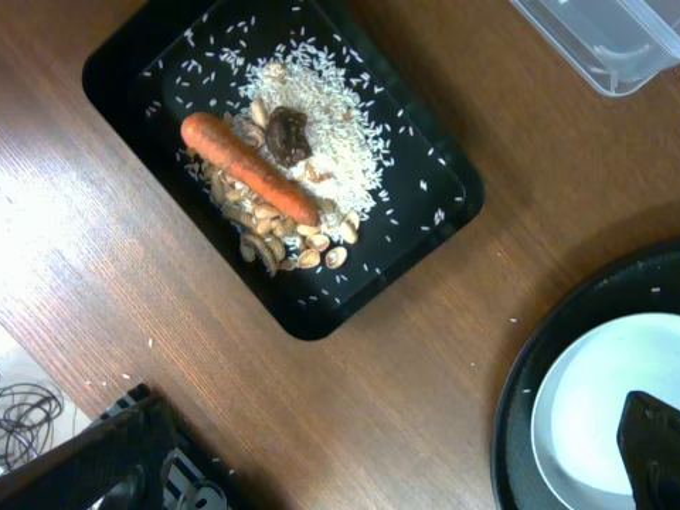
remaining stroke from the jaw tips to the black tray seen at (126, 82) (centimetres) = 31.9
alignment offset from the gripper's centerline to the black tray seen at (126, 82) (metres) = 0.220 left, 0.036 up
